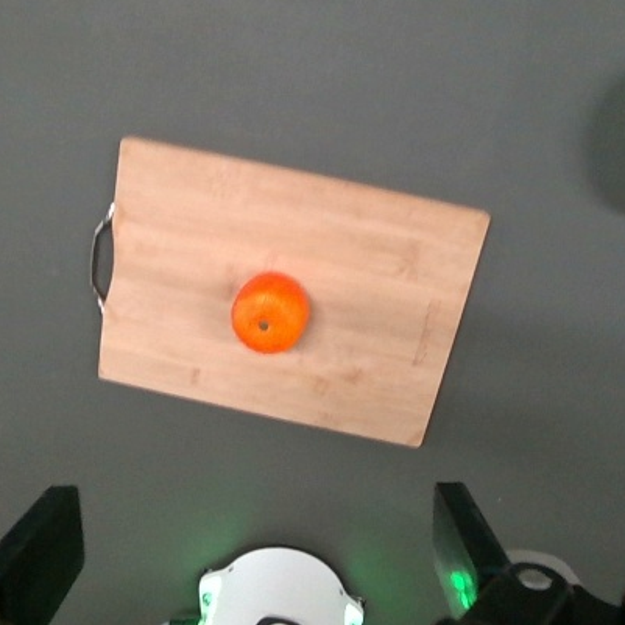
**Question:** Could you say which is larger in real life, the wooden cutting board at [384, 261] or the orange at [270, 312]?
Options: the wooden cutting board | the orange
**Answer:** the wooden cutting board

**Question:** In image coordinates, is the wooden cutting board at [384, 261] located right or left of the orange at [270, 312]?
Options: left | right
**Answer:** right

